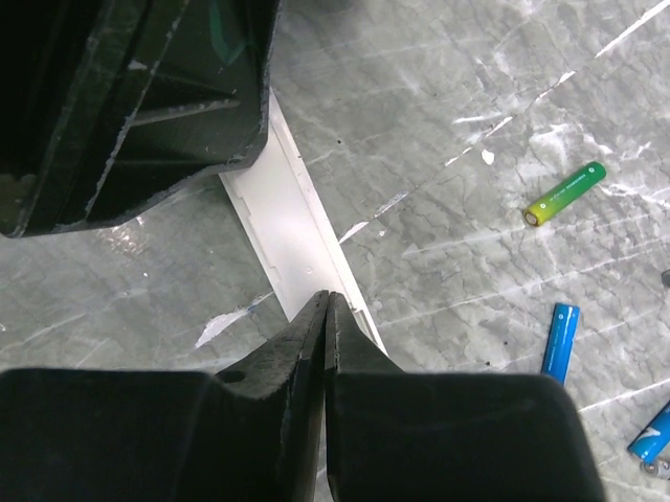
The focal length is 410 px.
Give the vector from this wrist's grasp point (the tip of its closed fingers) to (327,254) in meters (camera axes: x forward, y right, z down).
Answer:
(0.001, 0.000, -0.016)

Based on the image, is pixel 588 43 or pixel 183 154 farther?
pixel 588 43

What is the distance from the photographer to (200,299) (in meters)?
0.165

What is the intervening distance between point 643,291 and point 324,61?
20.0cm

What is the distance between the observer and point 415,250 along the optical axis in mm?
184

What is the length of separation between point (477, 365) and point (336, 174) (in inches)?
4.44

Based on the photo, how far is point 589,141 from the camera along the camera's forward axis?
0.200 m

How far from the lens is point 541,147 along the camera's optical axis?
19.4 centimetres

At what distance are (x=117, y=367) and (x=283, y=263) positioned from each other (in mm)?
79

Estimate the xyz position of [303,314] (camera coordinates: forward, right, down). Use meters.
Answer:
(0.117, -0.011, 0.019)

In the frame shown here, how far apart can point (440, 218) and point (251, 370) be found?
0.130 metres

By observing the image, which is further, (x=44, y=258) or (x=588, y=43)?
(x=588, y=43)

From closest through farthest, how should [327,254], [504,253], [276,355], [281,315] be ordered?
[276,355]
[327,254]
[281,315]
[504,253]

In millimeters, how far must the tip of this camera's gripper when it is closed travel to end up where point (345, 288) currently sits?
9

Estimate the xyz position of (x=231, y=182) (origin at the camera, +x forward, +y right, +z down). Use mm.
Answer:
(143, -38, -23)

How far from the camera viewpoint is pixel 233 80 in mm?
98

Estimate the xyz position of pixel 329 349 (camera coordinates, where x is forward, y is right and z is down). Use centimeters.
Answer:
(9.1, -0.3, 2.2)

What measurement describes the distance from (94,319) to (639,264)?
0.257m

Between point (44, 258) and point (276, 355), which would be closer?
point (276, 355)

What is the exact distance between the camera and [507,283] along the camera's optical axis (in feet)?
0.644

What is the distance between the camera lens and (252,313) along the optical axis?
0.170m

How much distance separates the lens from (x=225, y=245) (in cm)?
16.5

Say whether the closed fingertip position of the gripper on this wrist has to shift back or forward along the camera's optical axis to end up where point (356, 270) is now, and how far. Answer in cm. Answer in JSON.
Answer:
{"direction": "forward", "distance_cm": 3.0}

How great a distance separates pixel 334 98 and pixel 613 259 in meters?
0.163

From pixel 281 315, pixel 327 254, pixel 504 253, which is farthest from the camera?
pixel 504 253

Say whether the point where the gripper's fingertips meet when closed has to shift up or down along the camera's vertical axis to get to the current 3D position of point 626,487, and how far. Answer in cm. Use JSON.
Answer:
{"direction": "down", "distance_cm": 11.3}

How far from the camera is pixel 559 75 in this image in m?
0.193
